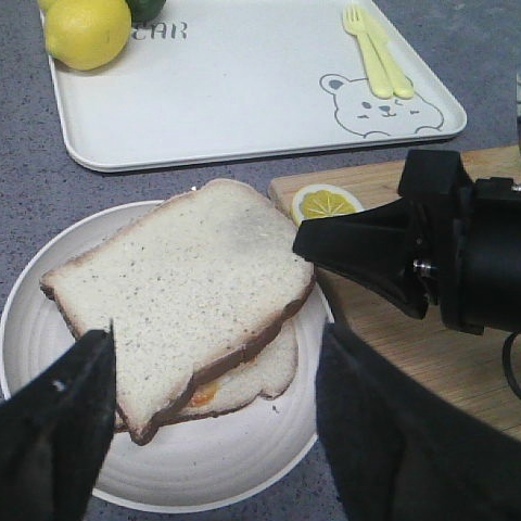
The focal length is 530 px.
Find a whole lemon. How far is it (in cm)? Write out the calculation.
Position in the image: (87, 32)
Endpoints: (45, 35), (128, 35)
Size in pixels = 128 - 45 = 83 px
Real size: about 7.1 cm
Depth = focal length * real size / size in pixels = 530 * 7.1 / 83 = 45.3 cm
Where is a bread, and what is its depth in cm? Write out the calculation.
Position in the image: (198, 282)
Endpoints: (144, 217), (234, 366)
Size in pixels = sqrt((234 - 144)^2 + (366 - 217)^2) = 174 px
Real size: about 10.2 cm
Depth = focal length * real size / size in pixels = 530 * 10.2 / 174 = 31.1 cm
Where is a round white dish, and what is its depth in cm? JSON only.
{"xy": [207, 464], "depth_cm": 29.2}
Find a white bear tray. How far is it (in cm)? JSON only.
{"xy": [219, 80], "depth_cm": 50.7}
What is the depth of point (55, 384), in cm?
8.9
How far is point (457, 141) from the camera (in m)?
0.508
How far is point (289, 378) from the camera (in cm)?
31.5
